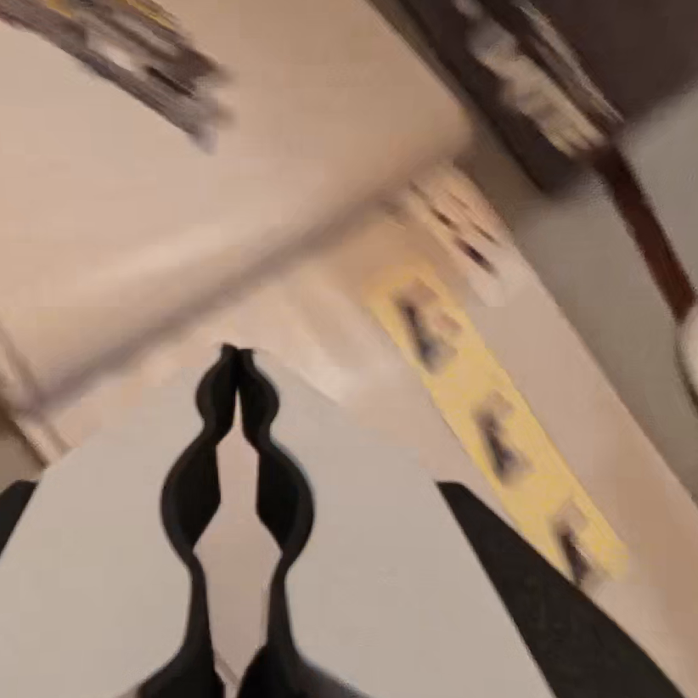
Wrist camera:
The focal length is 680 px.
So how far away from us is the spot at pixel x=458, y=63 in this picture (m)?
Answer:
0.300 m
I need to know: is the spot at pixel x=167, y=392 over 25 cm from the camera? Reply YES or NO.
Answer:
NO
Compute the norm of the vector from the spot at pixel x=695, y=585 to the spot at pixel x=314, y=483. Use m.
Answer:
0.236 m
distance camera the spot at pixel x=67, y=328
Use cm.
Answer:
17.8 cm
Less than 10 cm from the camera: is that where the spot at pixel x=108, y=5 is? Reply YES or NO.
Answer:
NO
